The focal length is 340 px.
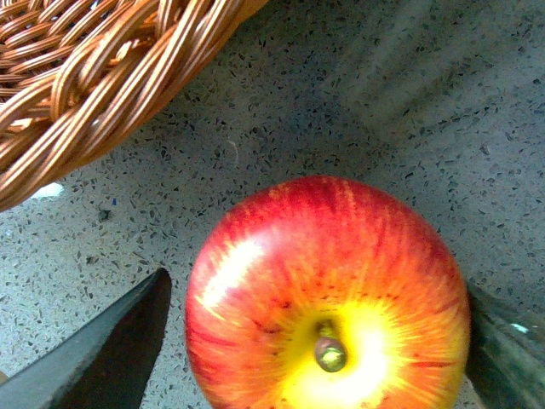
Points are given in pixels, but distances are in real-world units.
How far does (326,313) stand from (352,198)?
0.079 feet

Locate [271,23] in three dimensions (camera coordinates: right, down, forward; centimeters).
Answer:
(0.0, -7.3, 13.3)

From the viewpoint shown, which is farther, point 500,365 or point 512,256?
point 512,256

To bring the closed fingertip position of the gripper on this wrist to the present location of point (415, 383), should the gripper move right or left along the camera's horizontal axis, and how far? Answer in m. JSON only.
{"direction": "right", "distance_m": 0.020}

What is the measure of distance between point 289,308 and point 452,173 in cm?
9.8

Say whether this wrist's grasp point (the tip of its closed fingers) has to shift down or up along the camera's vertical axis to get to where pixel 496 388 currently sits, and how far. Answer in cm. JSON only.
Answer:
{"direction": "down", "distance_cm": 1.7}

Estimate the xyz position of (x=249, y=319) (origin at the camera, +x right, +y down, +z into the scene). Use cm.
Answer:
(-0.5, 2.2, 6.7)

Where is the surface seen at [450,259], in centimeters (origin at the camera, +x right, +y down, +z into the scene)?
(3.9, 1.1, 7.3)

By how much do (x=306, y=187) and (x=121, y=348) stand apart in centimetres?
5.0

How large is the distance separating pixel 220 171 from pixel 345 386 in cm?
9.2

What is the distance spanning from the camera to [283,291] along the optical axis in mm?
66

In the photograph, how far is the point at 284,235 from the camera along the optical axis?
68mm

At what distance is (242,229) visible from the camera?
0.07m

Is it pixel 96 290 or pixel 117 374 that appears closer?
pixel 117 374

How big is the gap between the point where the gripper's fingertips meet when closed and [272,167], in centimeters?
5.1

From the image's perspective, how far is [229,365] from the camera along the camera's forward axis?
69mm

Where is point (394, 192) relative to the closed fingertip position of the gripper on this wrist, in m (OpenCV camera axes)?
(0.039, -0.028, 0.031)

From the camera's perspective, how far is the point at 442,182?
131 millimetres

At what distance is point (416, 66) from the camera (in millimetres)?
129

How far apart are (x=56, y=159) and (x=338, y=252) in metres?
0.06

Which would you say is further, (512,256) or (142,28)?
(512,256)

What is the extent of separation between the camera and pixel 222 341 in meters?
0.07

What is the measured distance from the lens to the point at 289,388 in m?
0.07

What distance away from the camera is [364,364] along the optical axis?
0.230 feet
